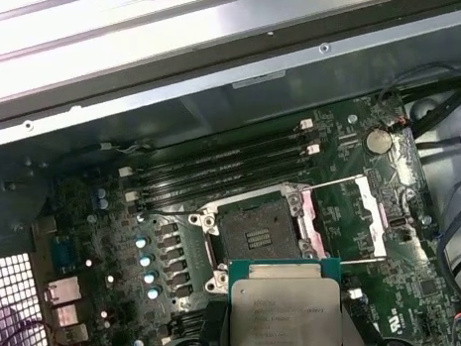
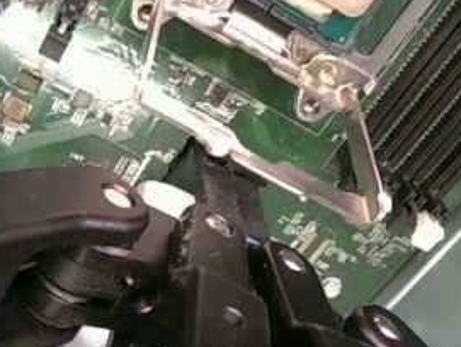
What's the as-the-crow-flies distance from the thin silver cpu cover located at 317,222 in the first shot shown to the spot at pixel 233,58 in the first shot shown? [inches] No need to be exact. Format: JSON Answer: {"result_in": 7}
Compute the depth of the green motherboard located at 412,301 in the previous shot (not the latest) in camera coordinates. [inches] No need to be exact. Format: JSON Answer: {"result_in": 12}
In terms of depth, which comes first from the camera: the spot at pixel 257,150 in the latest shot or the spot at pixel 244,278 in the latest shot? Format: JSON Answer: {"result": "spot at pixel 244,278 in the latest shot"}
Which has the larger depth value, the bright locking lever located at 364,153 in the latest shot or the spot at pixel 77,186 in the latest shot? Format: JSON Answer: {"result": "bright locking lever located at 364,153 in the latest shot"}
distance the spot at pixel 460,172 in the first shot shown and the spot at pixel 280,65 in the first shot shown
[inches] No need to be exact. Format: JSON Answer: {"result_in": 9}
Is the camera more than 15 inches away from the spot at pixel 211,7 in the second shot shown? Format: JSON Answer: {"result": false}
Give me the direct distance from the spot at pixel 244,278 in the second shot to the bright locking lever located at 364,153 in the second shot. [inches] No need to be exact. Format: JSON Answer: {"result_in": 4}
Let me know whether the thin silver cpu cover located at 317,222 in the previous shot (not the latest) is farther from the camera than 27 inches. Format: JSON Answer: {"result": false}
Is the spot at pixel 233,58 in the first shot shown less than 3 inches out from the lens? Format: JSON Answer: {"result": false}
